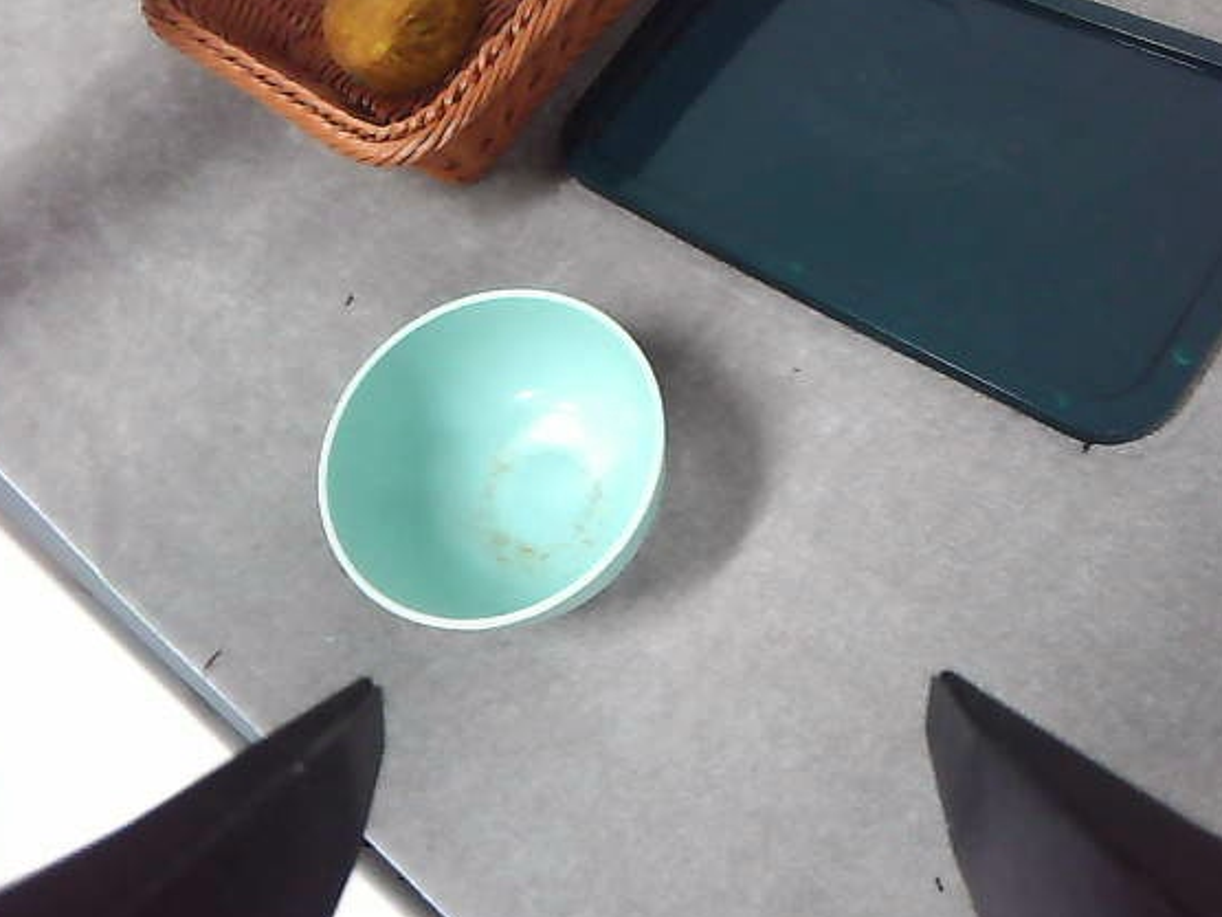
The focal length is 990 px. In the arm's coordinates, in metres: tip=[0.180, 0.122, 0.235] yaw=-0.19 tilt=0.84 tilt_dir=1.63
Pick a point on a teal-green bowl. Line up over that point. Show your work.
Teal-green bowl: at (493, 456)
Spot straight below the gripper: (829, 843)
Gap right in the picture ≈ -0.117 m
Gap up in the picture ≈ 0.137 m
Picture right, in the arm's axes = (cos(yaw), sin(yaw)) = (cos(-0.19), sin(-0.19)) = (0.982, -0.189)
Picture up, in the arm's axes = (-sin(yaw), cos(yaw)) = (0.189, 0.982)
Move = gap right × picture right + gap up × picture up = -0.117 × (0.982, -0.189) + 0.137 × (0.189, 0.982) = (-0.089, 0.157) m
New position = tip + move = (0.180, 0.122) + (-0.089, 0.157) = (0.091, 0.279) m
Distance to move = √((-0.089)² + 0.157²) = 0.180 m
Lined up already (within 0.02 m)? 0.180 ≥ 0.02, so no
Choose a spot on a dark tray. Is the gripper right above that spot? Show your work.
Dark tray: at (1025, 181)
Spot straight below the gripper: (829, 843)
Gap right in the picture ≈ 0.089 m
Gap up in the picture ≈ 0.233 m
Picture right, in the arm's axes = (cos(yaw), sin(yaw)) = (cos(-0.19), sin(-0.19)) = (0.982, -0.189)
Picture up, in the arm's axes = (-sin(yaw), cos(yaw)) = (0.189, 0.982)
Move = gap right × picture right + gap up × picture up = 0.089 × (0.982, -0.189) + 0.233 × (0.189, 0.982) = (0.131, 0.212) m
New position = tip + move = (0.180, 0.122) + (0.131, 0.212) = (0.311, 0.334) m
Distance to move = √(0.131² + 0.212²) = 0.249 m
Lined up (within 0.02 m)? 0.249 ≥ 0.02, so no
